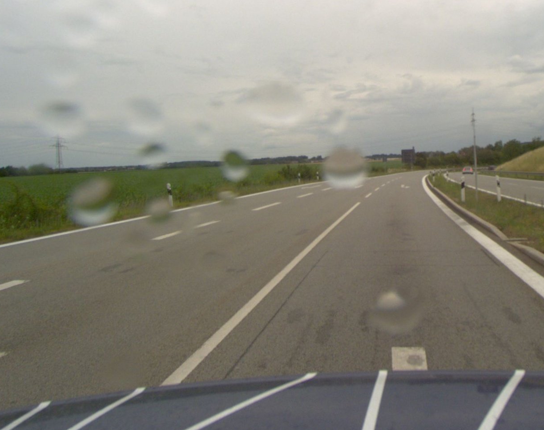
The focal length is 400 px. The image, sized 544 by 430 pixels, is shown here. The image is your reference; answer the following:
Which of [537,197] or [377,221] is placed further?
[537,197]

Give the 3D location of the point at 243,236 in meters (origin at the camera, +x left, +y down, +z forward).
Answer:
(0.54, 0.49, 10.28)

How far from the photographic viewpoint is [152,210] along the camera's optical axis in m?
18.2

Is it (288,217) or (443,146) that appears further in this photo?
(443,146)

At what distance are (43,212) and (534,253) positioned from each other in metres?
15.3

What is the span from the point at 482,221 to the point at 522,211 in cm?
244

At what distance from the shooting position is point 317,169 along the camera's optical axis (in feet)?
166

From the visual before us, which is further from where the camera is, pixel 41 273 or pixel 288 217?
pixel 288 217

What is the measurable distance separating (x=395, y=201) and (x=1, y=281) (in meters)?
13.7

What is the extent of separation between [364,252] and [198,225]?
634 centimetres

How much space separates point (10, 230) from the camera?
13.5 m

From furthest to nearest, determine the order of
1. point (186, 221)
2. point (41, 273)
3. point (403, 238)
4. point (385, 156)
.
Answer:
point (385, 156) → point (186, 221) → point (403, 238) → point (41, 273)

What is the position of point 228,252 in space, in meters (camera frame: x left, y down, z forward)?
(0.72, 0.70, 8.61)

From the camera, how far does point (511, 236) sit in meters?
7.83

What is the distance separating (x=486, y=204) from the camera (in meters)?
14.5

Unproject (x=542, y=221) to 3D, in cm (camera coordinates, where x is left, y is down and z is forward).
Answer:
(-701, 28, 923)

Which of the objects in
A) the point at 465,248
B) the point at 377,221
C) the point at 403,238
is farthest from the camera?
the point at 377,221

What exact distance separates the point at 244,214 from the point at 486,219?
8.31 meters

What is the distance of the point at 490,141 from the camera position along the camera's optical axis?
14747mm

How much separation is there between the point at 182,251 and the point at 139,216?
26.2 feet

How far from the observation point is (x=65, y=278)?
752 cm

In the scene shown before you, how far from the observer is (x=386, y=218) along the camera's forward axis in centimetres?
1207

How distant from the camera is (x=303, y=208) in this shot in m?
16.1
